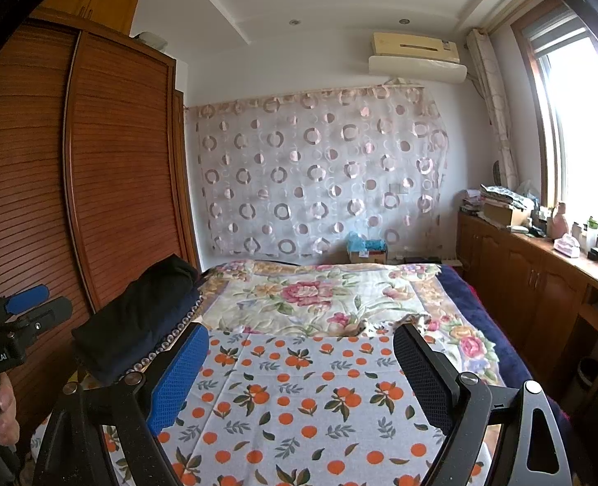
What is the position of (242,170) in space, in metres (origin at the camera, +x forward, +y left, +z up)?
(2.079, 0.473, 0.620)

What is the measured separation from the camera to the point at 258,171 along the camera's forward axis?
2.07 metres

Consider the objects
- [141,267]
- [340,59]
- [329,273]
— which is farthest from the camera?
[340,59]

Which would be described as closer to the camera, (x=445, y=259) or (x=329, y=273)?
(x=329, y=273)

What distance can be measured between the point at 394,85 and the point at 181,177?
1.80m

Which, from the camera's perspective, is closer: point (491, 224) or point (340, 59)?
point (491, 224)

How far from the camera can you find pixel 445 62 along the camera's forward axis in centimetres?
146.2

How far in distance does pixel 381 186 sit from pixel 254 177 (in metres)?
1.06

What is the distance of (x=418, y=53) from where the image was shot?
1.51m

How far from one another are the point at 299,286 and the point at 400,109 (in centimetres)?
168.7

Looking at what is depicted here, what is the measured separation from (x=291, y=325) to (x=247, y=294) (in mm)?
331

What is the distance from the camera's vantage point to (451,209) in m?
1.97

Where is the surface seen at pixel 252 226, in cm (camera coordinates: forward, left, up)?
(218.6, 40.1, 14.7)

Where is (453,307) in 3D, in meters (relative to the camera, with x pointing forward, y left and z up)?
(0.894, -0.635, -0.257)

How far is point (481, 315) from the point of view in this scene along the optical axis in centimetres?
79.2

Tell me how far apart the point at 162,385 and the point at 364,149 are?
2119 mm

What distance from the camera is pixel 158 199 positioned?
42.17 inches

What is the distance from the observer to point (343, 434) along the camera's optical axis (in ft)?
1.12

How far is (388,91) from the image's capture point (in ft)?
5.86

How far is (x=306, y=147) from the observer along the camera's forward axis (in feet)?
6.52

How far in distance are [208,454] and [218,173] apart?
2121mm

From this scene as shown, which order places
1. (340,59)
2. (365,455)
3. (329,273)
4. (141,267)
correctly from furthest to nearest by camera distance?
(340,59), (329,273), (141,267), (365,455)

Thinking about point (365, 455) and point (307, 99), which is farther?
point (307, 99)
